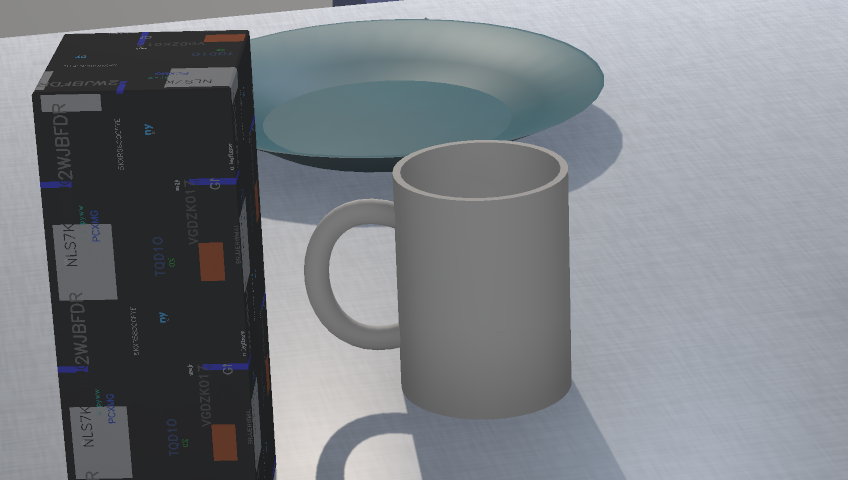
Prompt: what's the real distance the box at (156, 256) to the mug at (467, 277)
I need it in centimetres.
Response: 15.7

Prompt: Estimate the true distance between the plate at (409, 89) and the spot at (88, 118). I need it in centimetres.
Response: 53.4

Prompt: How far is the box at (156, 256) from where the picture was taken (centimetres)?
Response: 91.1

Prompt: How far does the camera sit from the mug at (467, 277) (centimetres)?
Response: 102.4

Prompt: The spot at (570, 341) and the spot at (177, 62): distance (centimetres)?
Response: 23.0

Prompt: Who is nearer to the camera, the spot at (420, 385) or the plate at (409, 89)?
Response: spot at (420, 385)

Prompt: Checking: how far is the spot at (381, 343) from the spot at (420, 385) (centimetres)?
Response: 2.5

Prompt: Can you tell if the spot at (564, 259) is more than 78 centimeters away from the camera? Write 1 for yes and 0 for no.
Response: 1

